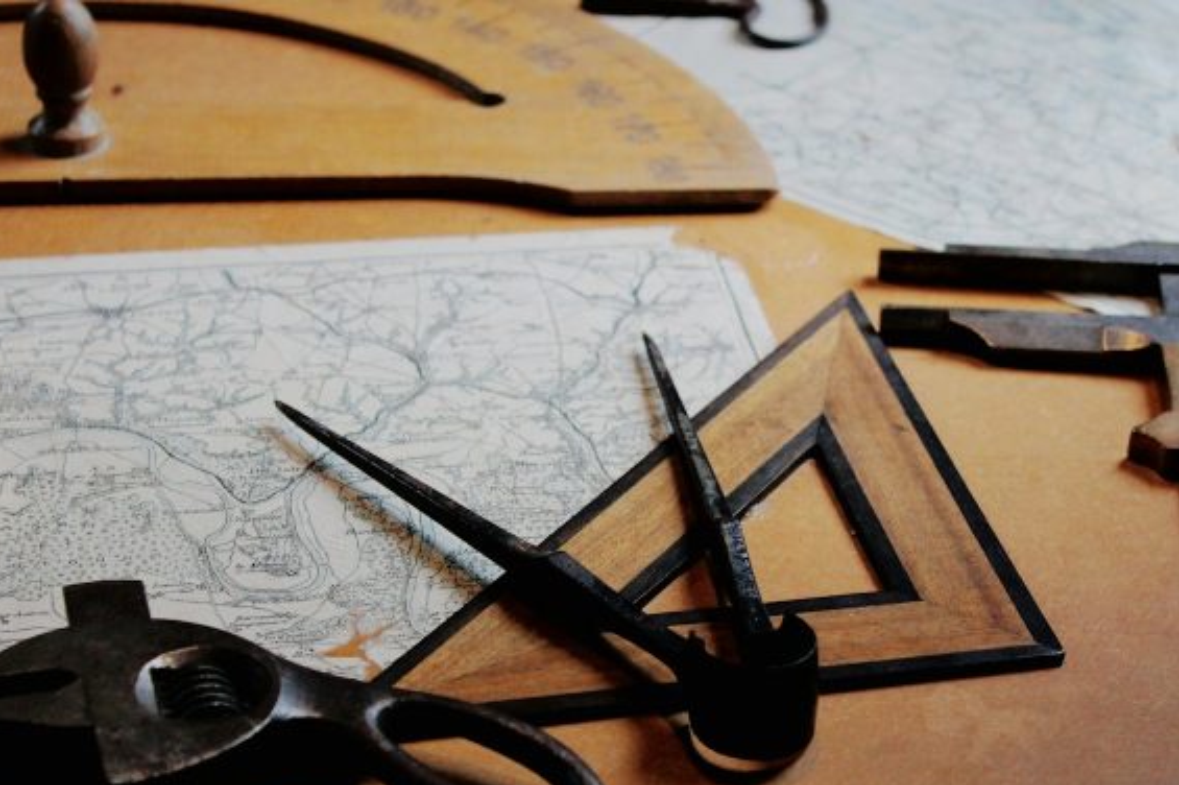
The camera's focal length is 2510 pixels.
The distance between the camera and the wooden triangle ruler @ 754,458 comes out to 0.814 metres.
